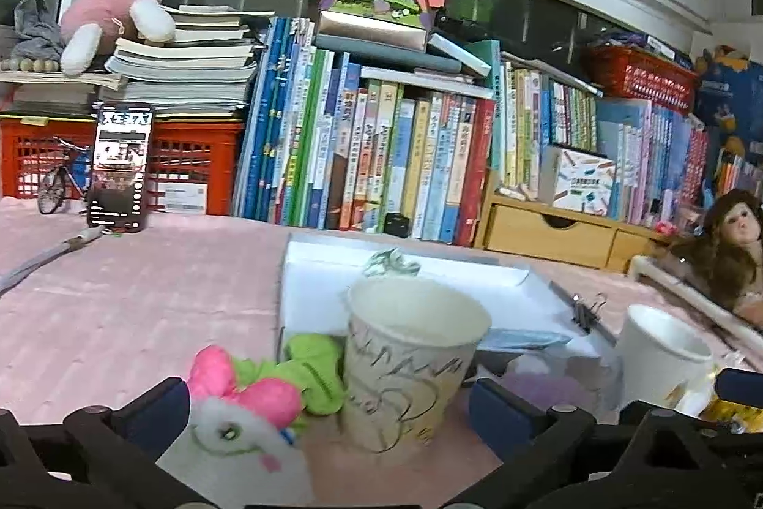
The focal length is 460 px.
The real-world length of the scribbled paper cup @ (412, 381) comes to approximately 10 centimeters.
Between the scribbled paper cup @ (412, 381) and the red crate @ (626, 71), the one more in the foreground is the scribbled paper cup.
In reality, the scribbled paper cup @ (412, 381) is 6 centimeters wide.
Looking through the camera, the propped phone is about 52 centimeters away.
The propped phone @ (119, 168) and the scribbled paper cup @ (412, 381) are 47 centimeters apart.
